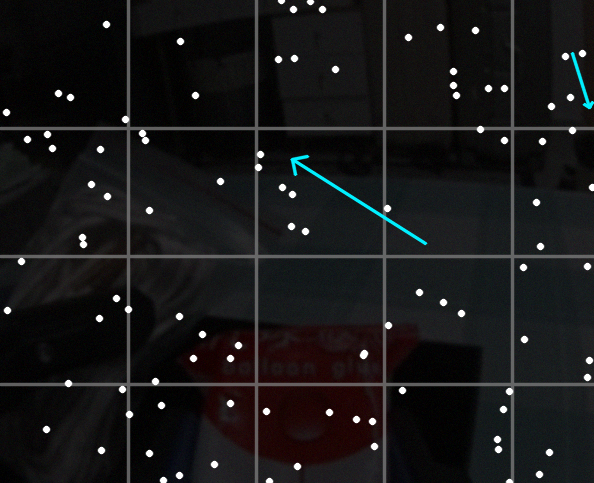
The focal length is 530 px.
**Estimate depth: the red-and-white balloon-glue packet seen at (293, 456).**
Its depth is about 101 millimetres.

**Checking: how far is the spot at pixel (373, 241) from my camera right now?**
424 millimetres, roughly.

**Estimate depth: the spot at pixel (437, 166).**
I'd say 1825 millimetres.

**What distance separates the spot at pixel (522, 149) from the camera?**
Its depth is about 1708 millimetres.

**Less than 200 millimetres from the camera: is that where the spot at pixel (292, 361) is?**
yes

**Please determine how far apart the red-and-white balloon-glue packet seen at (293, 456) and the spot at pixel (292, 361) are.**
Around 23 millimetres, point to point.

